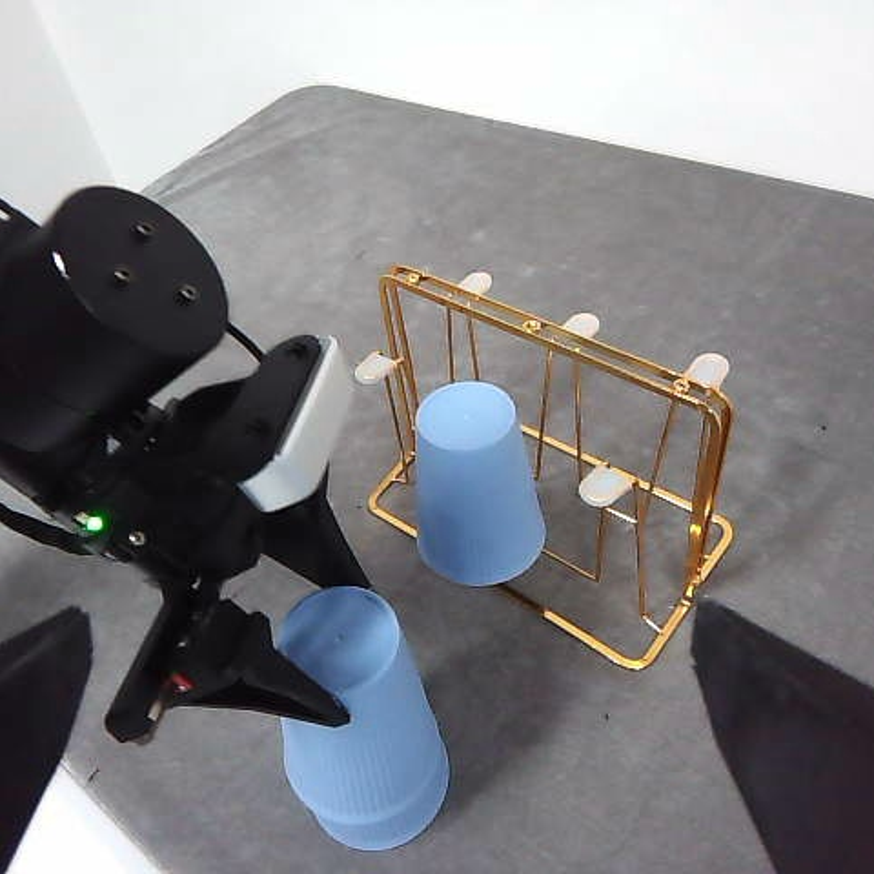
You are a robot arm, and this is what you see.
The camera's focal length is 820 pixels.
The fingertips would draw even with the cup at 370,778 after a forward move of 19.1 centimetres.
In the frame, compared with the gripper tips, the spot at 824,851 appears lower.
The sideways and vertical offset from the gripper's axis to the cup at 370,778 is 1.0 centimetres to the left and 21.2 centimetres down.
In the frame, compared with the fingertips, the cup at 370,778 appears lower.
